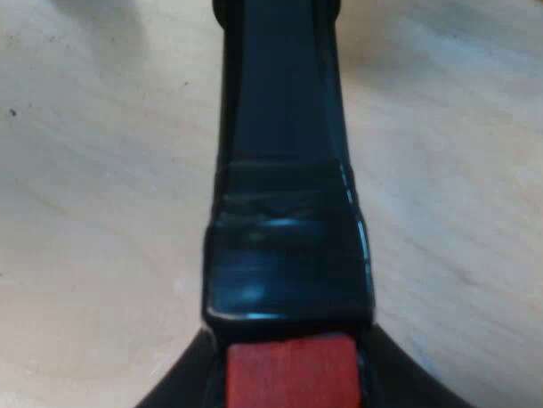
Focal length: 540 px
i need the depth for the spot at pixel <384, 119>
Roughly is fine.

about 9 inches

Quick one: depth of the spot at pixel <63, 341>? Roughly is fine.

about 7 inches

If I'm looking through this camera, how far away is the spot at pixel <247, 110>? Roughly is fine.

about 4 inches

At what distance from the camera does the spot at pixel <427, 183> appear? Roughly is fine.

about 8 inches

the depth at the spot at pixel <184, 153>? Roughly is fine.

about 9 inches

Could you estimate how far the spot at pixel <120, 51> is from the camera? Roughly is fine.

about 10 inches

